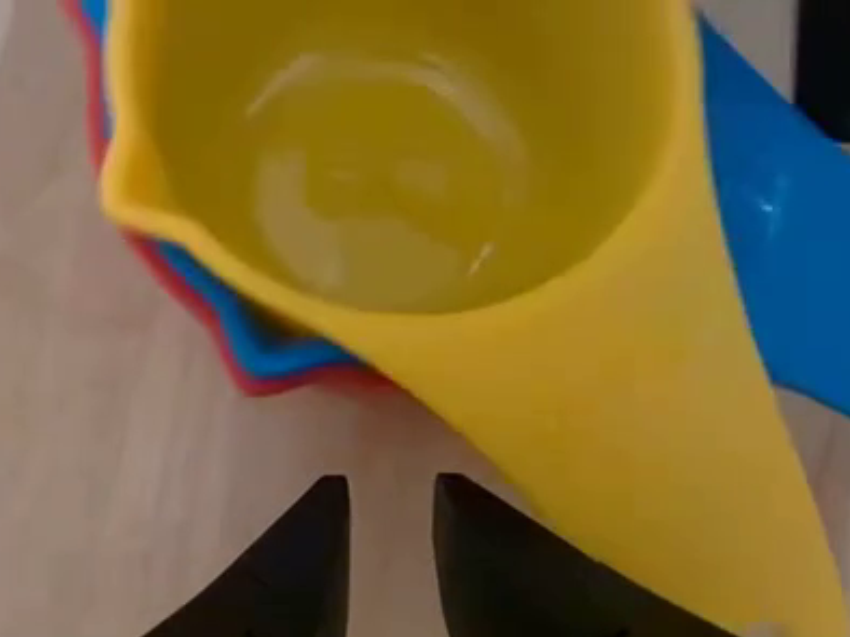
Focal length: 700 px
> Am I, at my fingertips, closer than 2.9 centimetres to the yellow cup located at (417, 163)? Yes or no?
No.
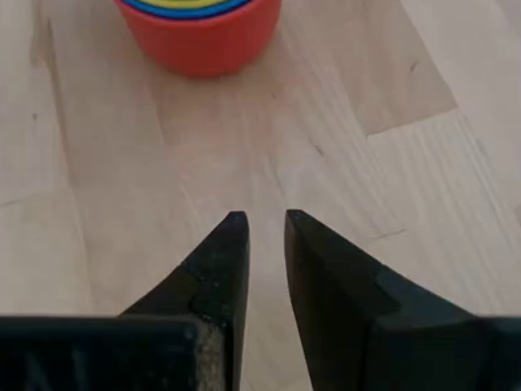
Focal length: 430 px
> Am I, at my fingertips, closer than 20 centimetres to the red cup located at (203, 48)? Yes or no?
Yes.
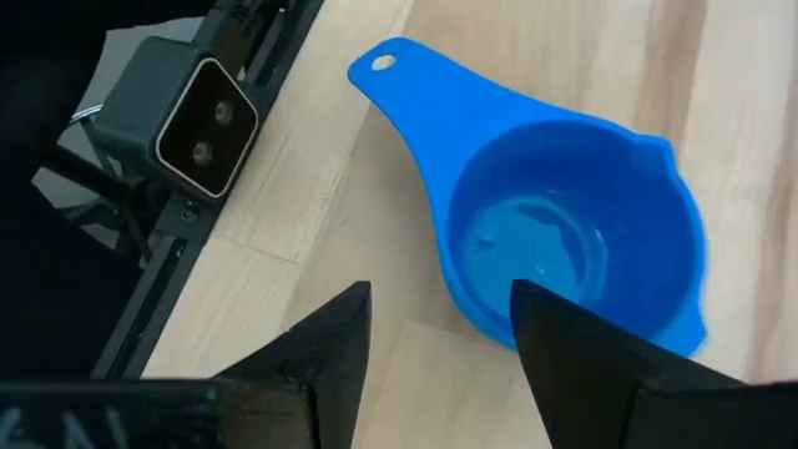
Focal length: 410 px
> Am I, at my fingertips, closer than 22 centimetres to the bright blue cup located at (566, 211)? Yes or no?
Yes.
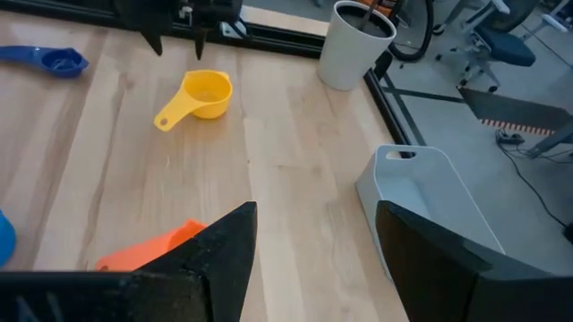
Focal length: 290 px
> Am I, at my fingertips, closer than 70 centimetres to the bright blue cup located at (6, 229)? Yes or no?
Yes.
